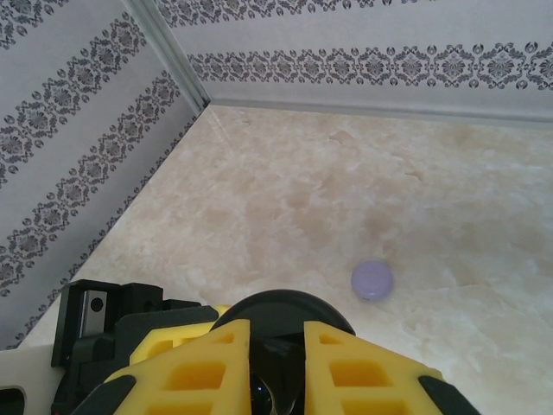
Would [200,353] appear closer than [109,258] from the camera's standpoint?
Yes

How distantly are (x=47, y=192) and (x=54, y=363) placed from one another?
23.79 inches

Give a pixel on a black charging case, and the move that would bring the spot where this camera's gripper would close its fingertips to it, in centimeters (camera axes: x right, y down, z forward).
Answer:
(282, 316), offset (0.1, -0.5, 0.4)

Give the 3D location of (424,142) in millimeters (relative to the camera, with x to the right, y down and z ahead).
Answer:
(230, -107, 526)

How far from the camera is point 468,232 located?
0.422 m

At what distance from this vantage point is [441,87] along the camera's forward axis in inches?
20.98

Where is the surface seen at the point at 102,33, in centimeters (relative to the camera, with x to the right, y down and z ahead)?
(-33.4, -34.0, 64.3)

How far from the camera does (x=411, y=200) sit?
47.7 cm

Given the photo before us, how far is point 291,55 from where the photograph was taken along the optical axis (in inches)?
24.62

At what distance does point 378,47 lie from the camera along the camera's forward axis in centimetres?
53.0

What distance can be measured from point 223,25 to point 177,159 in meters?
0.280

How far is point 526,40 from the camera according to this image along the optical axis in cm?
42.6

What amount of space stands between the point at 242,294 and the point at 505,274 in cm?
32.7

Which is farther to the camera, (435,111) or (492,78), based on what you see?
(435,111)

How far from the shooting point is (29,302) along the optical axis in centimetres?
64.0

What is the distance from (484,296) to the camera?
0.375 m

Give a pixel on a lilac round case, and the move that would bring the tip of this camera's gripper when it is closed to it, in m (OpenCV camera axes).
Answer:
(372, 280), offset (0.115, 0.048, 0.316)

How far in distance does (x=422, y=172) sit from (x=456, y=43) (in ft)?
0.601

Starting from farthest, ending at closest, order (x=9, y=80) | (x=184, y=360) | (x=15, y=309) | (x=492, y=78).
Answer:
(x=15, y=309) > (x=9, y=80) > (x=492, y=78) > (x=184, y=360)
